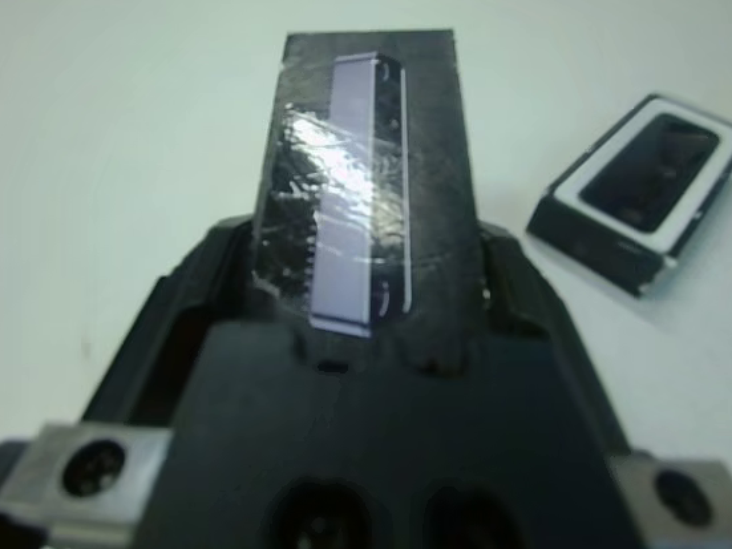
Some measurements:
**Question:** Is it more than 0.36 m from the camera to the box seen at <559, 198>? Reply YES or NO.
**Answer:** NO

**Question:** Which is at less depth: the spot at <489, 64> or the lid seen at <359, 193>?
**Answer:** the lid seen at <359, 193>

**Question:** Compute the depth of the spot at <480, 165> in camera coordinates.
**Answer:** 0.196 m

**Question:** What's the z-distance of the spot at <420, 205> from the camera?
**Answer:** 0.092 m

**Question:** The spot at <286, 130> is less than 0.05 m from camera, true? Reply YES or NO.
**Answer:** NO

